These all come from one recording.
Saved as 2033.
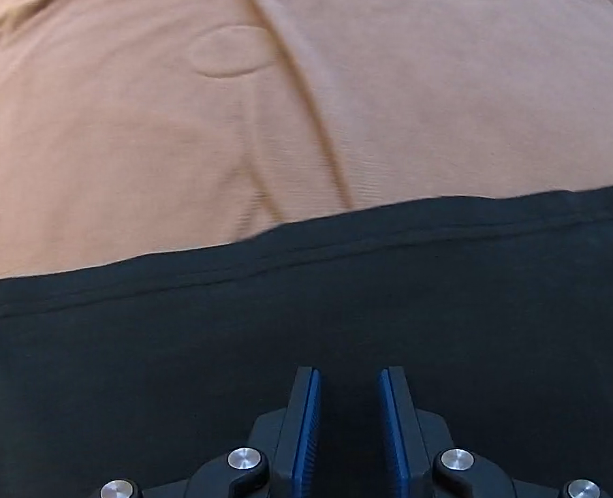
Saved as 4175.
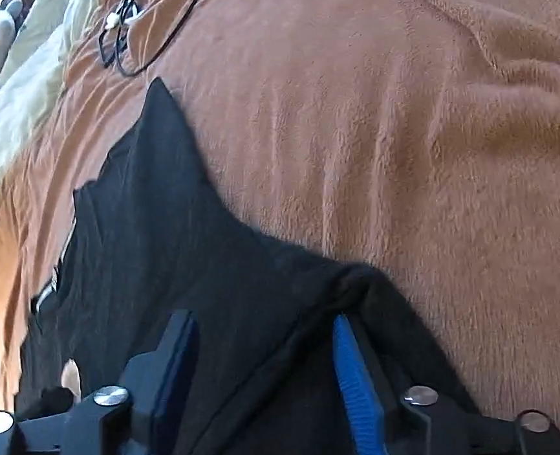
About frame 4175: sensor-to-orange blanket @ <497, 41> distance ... 12.9 cm.
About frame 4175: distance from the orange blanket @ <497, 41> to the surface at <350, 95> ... 7.1 cm.
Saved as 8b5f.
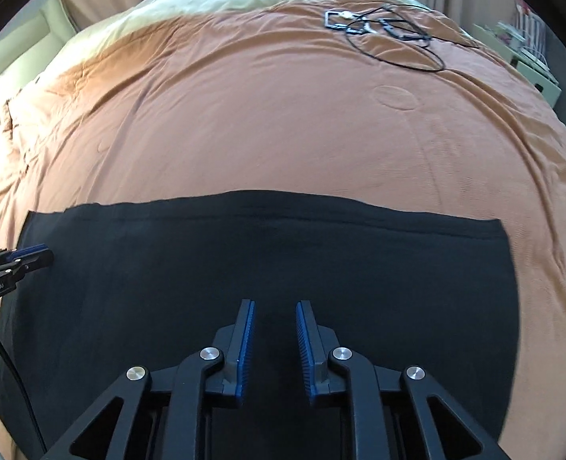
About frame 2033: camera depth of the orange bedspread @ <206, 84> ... 20.4 cm.
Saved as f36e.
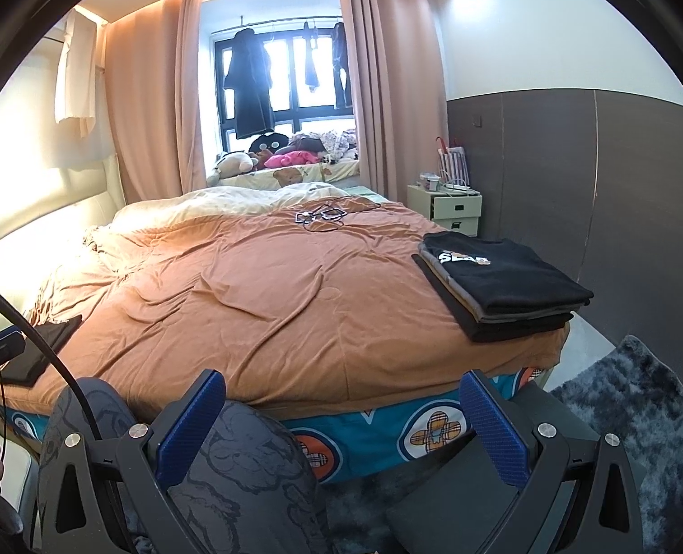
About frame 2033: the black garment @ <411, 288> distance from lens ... 14.5 cm.
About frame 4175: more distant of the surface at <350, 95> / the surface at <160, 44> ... The surface at <160, 44>.
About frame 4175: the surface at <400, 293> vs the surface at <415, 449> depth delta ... 6.4 cm.
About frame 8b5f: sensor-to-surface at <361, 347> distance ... 11.6 cm.
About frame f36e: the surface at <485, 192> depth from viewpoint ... 171.6 cm.
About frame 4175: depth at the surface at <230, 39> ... 27.0 cm.
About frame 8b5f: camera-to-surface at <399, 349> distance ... 11.1 cm.
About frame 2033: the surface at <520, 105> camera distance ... 20.2 cm.
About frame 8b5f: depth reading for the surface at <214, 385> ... 6.4 cm.
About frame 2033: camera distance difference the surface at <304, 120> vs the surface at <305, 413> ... 9.7 cm.
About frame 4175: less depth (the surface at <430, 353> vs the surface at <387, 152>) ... The surface at <430, 353>.
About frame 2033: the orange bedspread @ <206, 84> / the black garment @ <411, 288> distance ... 14.7 cm.
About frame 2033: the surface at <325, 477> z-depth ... 11.7 cm.
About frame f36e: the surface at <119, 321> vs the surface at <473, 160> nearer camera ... The surface at <119, 321>.
